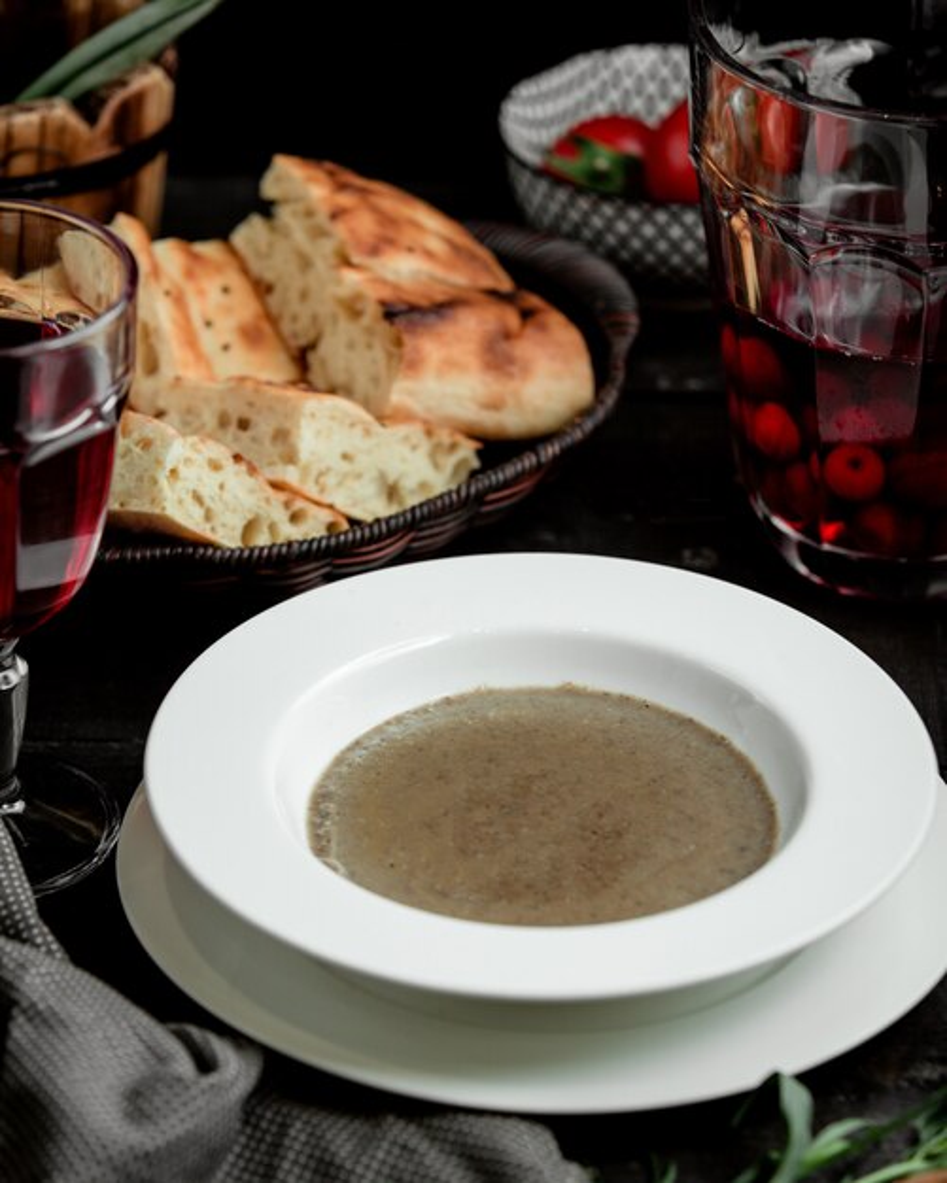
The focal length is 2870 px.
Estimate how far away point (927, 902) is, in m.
0.911
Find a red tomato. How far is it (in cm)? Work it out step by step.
Position in the image: (602, 154)
Opposite edges: (543, 163), (645, 148)
Apparent size = √((645 - 543)² + (163 - 148)²) = 103 px
Actual size ≈ 4.9 cm
Depth = focal length · actual size / apparent size = 2870 · 4.9 / 103 = 136.5 cm
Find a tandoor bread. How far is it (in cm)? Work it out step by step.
Position in the image: (409, 308)
Opposite edges: (254, 214), (575, 414)
Apparent size = √((575 - 254)² + (414 - 214)²) = 378 px
Actual size ≈ 15.7 cm
Depth = focal length · actual size / apparent size = 2870 · 15.7 / 378 = 119.2 cm
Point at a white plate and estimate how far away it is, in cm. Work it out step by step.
Position in the image: (549, 639)
Opposite edges: (146, 753), (934, 770)
Apparent size = √((934 - 146)² + (770 - 753)²) = 788 px
Actual size ≈ 25.5 cm
Depth = focal length · actual size / apparent size = 2870 · 25.5 / 788 = 92.9 cm
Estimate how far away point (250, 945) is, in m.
0.894
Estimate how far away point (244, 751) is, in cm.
91.3
